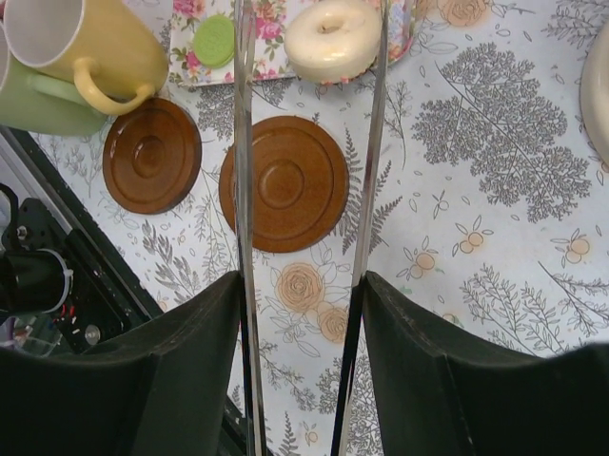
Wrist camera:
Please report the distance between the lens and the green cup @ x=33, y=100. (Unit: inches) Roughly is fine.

~12 in.

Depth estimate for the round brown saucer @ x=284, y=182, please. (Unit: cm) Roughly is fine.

~30 cm.

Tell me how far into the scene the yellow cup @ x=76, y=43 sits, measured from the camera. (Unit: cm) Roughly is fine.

~26 cm.

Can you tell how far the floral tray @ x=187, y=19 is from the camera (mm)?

~341 mm.

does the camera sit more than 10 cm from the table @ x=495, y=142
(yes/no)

Yes.

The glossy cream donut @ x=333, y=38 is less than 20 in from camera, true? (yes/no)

Yes.

